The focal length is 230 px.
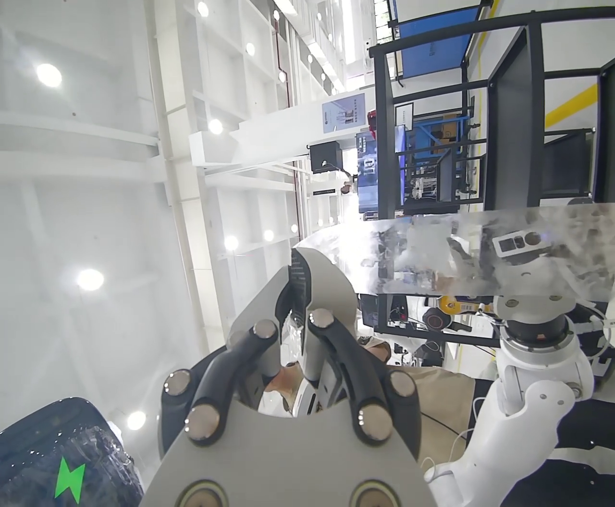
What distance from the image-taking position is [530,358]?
0.818ft

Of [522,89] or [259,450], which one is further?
[522,89]

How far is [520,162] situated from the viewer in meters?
0.53

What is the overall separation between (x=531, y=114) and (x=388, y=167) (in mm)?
322

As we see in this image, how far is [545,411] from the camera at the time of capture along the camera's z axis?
24.8cm

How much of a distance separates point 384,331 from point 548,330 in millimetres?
480

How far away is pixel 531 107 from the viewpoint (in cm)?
45.4

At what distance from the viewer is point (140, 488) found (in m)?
0.29

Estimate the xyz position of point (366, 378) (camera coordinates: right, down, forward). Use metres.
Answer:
(0.020, 0.036, 0.070)

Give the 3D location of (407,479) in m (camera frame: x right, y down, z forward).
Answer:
(0.027, 0.055, 0.056)

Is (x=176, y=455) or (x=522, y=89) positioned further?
(x=522, y=89)

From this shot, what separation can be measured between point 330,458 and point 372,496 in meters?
0.01

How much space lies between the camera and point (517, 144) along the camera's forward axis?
0.54 m

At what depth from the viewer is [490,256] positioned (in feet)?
0.78

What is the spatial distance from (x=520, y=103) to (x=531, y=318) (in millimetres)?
599

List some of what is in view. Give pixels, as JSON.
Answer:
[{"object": "crinkly clear plastic bag", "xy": [432, 259]}]

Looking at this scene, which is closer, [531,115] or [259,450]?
[259,450]

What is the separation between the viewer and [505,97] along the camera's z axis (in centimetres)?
60.2
